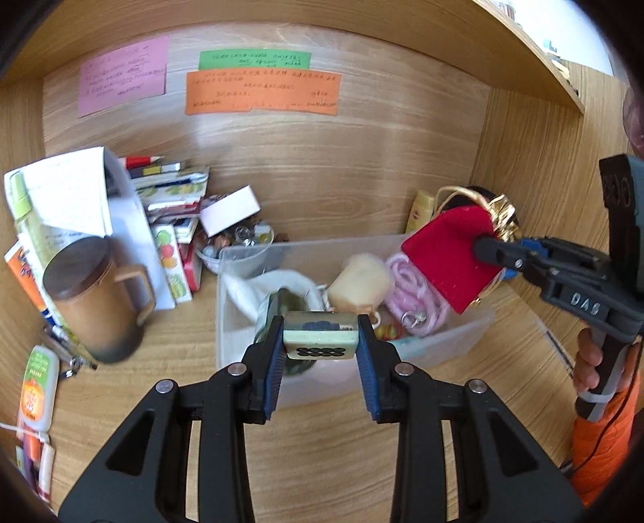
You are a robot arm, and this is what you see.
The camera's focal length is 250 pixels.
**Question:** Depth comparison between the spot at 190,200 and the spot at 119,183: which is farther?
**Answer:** The spot at 190,200 sits farther back.

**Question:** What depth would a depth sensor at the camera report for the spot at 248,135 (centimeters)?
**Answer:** Around 29.4 centimetres.

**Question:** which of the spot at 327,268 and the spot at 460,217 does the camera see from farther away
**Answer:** Farther: the spot at 327,268

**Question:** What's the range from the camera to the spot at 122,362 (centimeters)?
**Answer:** Maybe 19.0 centimetres.

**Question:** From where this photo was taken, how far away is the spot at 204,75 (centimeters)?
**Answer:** It's about 22.1 centimetres away.

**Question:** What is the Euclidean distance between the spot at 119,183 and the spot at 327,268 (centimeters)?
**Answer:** Best guess: 25.0 centimetres.

